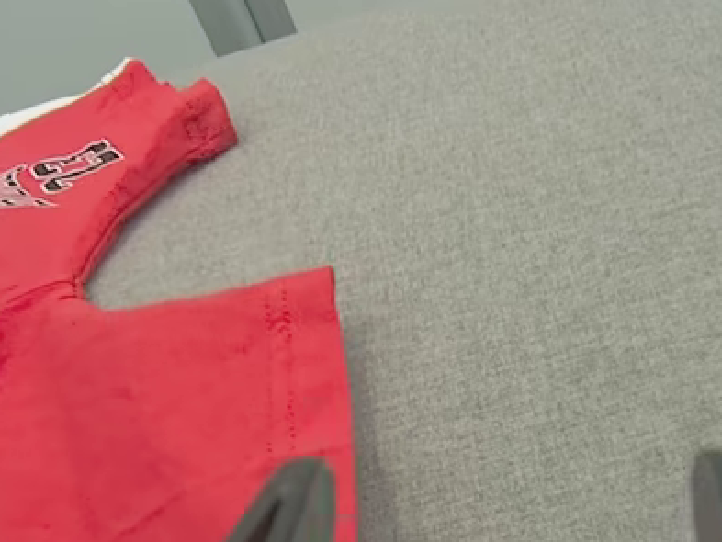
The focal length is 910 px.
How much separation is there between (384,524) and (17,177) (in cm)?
24.8

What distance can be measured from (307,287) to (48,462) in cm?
7.6

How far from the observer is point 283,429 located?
191 millimetres

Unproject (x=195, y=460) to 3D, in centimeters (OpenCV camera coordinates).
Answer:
(-3.4, 4.0, 19.1)

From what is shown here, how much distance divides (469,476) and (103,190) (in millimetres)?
192

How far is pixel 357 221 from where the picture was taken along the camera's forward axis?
0.273 metres

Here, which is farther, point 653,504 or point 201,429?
point 201,429

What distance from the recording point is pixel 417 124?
0.310m

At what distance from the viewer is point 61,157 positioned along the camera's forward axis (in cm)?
38.1

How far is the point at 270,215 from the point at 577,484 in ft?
0.487

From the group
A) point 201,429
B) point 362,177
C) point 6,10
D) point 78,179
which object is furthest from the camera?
point 6,10

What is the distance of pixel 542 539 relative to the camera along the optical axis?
16.7 centimetres

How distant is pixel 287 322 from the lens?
217 millimetres

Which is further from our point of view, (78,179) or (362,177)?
(78,179)

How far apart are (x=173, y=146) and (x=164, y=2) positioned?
0.459 m

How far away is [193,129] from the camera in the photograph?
0.329m

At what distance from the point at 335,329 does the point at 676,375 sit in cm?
7.9

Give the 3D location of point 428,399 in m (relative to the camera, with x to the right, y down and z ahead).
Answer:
(0.016, 0.030, 0.205)

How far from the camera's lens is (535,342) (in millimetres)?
208

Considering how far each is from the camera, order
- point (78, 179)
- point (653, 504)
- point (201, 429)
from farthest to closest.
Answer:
1. point (78, 179)
2. point (201, 429)
3. point (653, 504)

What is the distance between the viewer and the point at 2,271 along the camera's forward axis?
0.291 meters

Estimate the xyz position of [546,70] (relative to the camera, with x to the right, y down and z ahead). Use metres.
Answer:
(0.065, -0.068, 0.314)
